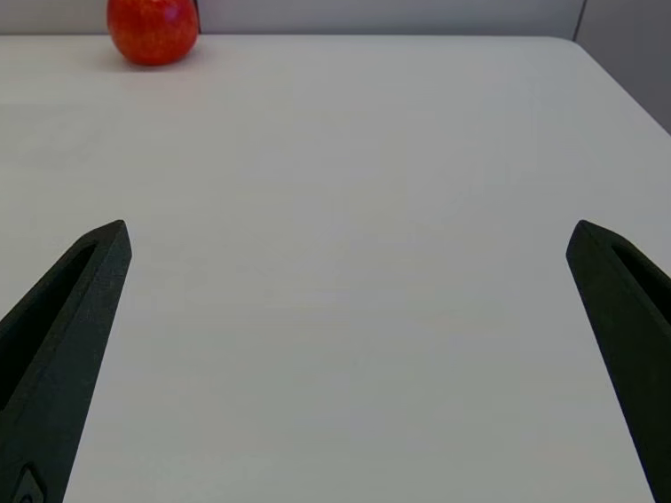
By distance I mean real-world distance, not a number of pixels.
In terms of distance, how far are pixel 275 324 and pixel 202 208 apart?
0.374 feet

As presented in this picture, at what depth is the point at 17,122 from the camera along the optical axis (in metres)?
0.46

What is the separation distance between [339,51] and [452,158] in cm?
23.5

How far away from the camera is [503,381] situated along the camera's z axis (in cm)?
26.8

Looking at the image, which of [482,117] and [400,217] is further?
[482,117]

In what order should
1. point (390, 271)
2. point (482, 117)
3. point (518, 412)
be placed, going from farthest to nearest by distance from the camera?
point (482, 117), point (390, 271), point (518, 412)

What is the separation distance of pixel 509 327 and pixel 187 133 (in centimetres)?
28.5

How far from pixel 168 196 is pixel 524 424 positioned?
0.26 metres

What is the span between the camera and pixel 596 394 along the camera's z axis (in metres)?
0.27

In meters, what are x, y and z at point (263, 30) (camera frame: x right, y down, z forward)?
(-0.081, -0.245, 0.635)

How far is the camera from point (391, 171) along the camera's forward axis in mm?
411

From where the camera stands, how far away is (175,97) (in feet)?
1.64

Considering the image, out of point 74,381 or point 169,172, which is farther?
point 169,172

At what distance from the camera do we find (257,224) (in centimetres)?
35.4

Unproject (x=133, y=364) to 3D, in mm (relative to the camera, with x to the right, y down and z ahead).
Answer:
(-97, 54, 266)

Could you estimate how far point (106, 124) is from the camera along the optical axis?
456mm

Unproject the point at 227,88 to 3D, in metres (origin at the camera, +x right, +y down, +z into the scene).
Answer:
(-0.099, -0.149, 0.519)

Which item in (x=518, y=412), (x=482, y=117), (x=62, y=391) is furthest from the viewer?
(x=482, y=117)

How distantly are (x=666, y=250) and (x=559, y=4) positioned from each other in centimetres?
37.8

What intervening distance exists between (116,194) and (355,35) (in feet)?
1.20

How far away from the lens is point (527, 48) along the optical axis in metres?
0.61

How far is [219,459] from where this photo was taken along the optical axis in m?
0.23
